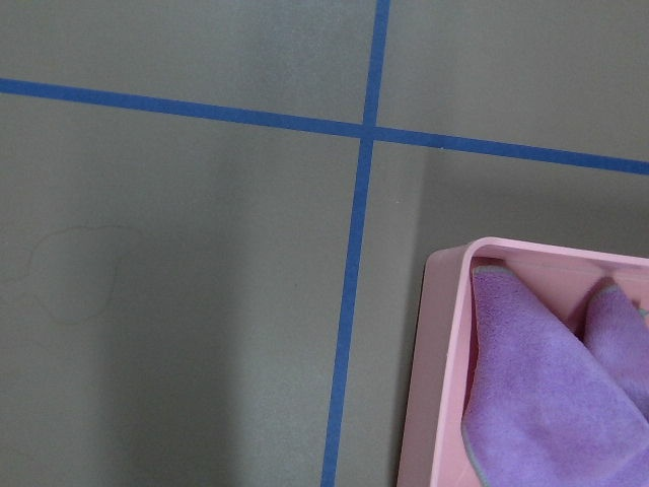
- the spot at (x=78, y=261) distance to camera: 13 in
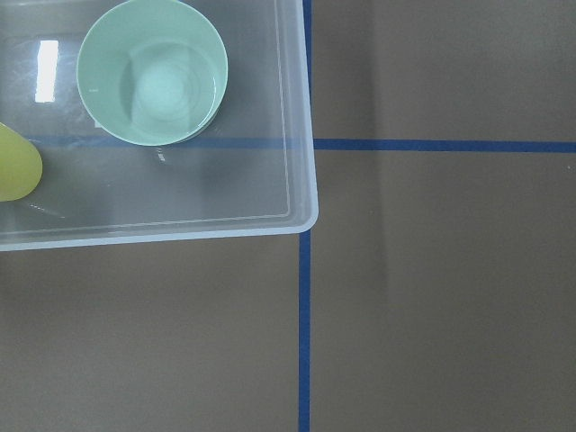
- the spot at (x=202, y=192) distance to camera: 15 in
